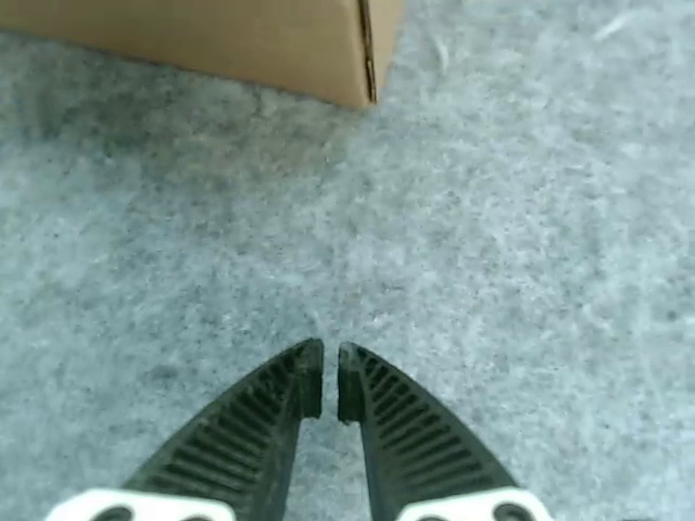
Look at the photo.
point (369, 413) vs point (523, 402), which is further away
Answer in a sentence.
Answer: Of the pair point (369, 413) and point (523, 402), the one farther out is point (523, 402).
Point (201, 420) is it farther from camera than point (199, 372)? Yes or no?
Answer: no
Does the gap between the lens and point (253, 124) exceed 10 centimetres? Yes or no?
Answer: yes
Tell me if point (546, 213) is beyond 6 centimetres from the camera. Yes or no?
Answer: yes
